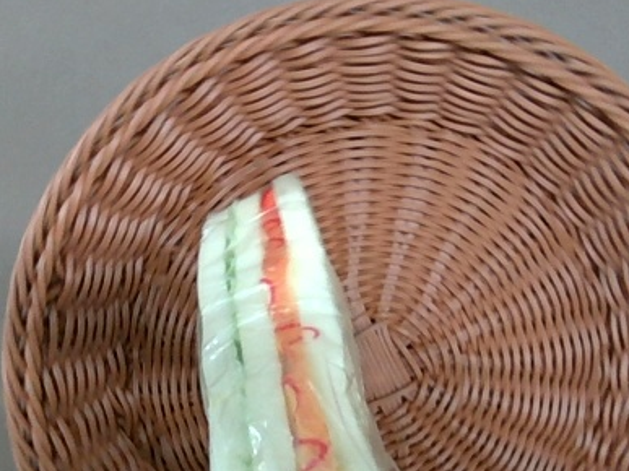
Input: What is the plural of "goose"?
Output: The plural of "goose" is "geese".
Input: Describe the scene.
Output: A wrapped sandwich with white bread and green and orange-red layers lies in a round, brown woven basket. The basket sits against a plain grey surface, and part of it runs out of view.
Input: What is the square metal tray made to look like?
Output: There is no square metal tray; the container in view is round and woven.
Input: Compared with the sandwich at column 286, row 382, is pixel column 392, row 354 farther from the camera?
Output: yes
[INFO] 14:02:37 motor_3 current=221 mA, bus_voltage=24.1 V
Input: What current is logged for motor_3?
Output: The logged current for motor_3 is 221 mA.
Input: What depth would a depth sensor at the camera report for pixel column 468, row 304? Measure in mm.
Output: about 281 mm
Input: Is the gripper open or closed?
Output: Can't tell, no gripper visible
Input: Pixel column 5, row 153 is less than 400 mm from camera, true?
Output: yes
